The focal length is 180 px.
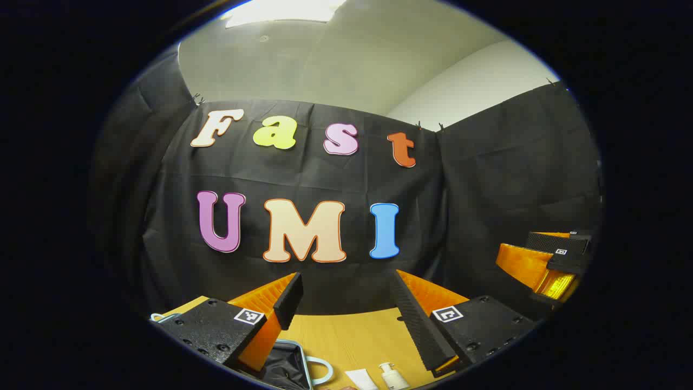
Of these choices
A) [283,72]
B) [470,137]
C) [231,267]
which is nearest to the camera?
[231,267]

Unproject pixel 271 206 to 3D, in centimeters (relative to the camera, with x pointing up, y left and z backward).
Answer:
(-4.1, 32.4, -70.9)

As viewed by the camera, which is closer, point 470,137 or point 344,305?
point 344,305

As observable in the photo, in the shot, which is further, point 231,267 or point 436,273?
point 436,273

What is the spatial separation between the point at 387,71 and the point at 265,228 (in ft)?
8.480

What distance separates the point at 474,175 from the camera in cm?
74.2

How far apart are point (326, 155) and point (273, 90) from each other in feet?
8.073

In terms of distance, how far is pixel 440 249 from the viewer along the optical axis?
86.2 centimetres

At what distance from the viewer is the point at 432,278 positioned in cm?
80.8

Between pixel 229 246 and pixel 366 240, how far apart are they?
2.057 ft

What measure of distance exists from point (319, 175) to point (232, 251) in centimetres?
56.9

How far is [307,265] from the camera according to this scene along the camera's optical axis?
0.685 metres

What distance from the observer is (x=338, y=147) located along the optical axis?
0.862 metres

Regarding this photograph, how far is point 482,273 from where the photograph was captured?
1.913 feet

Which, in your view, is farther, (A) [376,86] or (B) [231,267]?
(A) [376,86]

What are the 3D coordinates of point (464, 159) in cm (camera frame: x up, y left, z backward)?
(26.0, -70.1, -81.8)

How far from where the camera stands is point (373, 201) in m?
0.832

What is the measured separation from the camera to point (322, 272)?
692 millimetres

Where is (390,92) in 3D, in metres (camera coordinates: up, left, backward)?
(1.914, -0.714, -2.221)

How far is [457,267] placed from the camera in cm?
73.4

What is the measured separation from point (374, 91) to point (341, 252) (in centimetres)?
271.2

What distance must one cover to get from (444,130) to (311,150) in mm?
943

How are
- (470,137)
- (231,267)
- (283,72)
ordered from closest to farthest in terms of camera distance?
(231,267) → (470,137) → (283,72)
